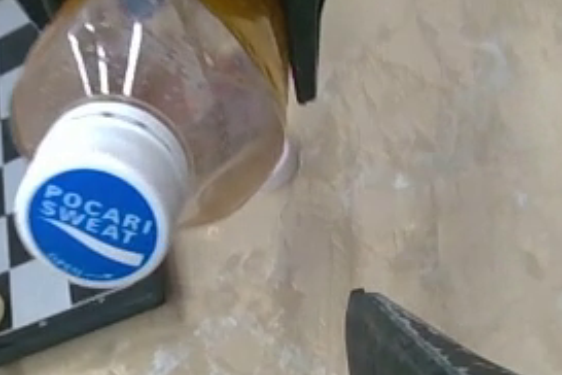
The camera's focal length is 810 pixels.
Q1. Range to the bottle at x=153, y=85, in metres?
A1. 0.170 m

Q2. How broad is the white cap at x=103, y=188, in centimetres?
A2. 2.9 cm

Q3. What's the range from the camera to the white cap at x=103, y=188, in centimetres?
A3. 14.5 cm

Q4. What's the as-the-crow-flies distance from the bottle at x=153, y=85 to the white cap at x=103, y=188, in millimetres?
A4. 34 mm

